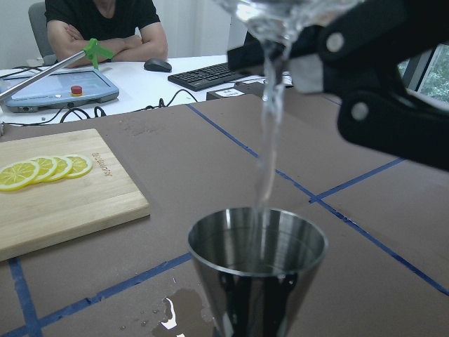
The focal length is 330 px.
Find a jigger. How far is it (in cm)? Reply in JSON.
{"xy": [262, 283], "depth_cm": 10.8}
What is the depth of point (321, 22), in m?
0.091
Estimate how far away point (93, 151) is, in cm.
51.4
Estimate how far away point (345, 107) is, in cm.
8.8
